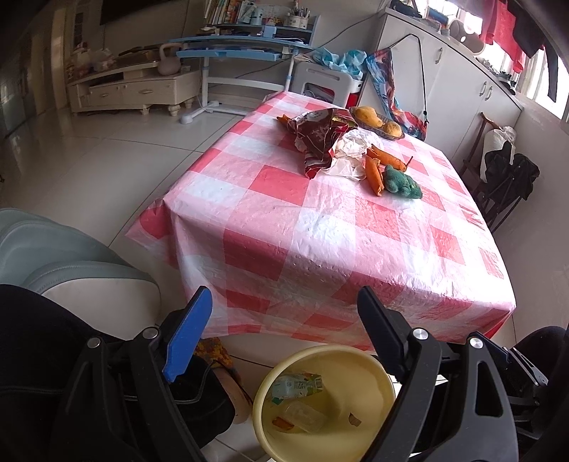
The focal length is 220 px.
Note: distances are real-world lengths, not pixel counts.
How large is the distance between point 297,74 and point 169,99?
0.841 m

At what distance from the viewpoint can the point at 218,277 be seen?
0.230 metres

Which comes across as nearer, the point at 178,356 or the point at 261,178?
the point at 178,356

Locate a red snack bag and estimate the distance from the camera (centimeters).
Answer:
[320, 136], 25.1 centimeters

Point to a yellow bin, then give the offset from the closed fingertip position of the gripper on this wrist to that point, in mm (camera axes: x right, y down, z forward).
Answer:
(373, 377), offset (147, 201, 143)

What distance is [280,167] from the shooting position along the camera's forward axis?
0.246 meters

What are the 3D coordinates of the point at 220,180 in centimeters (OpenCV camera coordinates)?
(-6.2, -5.0, 20.8)

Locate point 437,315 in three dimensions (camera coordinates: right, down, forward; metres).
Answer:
(0.179, 0.098, 0.194)

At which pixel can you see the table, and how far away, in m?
(320,230), 0.190 m

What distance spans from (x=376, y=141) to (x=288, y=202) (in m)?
0.253

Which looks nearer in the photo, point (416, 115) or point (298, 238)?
point (298, 238)

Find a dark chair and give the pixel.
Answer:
(505, 177)

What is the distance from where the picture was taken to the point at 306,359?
0.927 ft

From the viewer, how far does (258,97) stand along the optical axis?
1.346m

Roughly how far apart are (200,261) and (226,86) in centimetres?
158.1

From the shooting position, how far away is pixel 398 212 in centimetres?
23.8

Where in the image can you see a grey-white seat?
[71,263]

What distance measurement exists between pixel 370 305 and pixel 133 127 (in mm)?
1592

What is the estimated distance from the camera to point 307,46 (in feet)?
2.368

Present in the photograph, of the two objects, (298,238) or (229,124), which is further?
(229,124)

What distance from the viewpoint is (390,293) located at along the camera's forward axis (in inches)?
6.96

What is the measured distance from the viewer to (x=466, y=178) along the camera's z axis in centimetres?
111.0

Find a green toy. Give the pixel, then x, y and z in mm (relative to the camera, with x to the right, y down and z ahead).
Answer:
(400,181), at (150, -64, 246)
